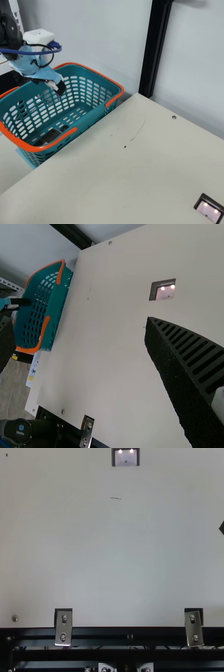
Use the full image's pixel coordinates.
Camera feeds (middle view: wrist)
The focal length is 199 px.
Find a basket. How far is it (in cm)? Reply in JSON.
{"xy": [59, 306], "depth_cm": 74.4}
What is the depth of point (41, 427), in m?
0.559
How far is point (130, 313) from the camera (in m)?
0.519
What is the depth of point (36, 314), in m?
0.936
